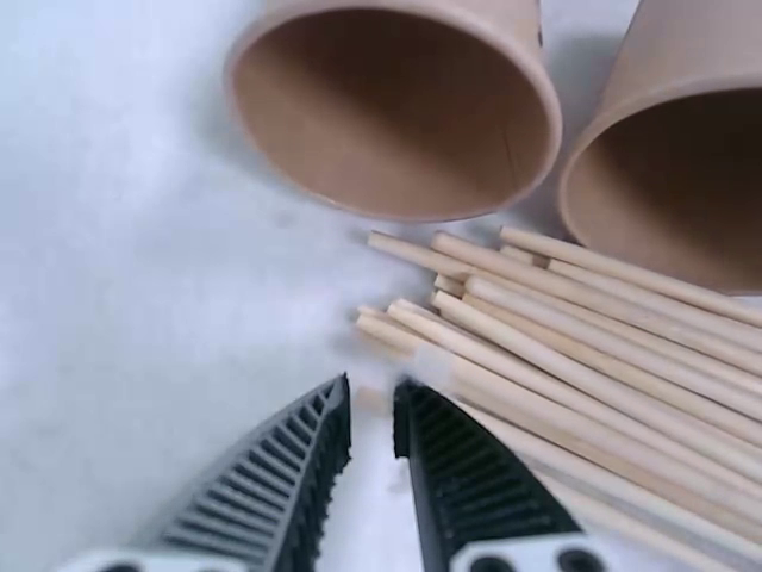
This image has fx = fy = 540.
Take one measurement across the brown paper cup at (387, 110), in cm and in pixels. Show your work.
Real size ≈ 7.0 cm
Opposite edges: (236, 110), (558, 110)
Size in pixels = 558 − 236 = 322 px
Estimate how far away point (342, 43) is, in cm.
16.0
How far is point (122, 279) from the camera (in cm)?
15.1
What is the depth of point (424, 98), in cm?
16.4
